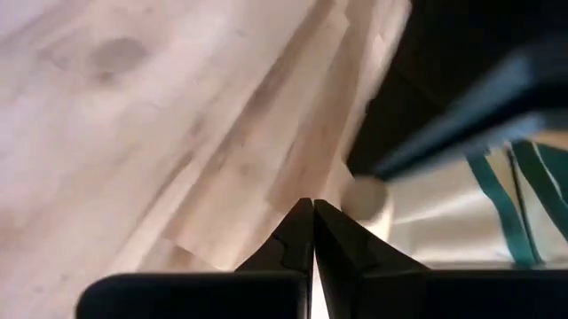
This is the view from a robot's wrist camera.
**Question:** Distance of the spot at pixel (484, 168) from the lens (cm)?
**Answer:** 17.5 cm, roughly.

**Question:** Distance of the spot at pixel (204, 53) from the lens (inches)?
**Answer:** Roughly 6.8 in.

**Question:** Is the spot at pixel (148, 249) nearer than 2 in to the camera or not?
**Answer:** No

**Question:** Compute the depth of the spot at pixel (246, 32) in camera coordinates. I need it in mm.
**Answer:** It's about 201 mm away.

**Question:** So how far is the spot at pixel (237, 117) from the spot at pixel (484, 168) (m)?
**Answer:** About 0.156 m.

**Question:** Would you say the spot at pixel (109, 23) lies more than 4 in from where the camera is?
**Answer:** Yes

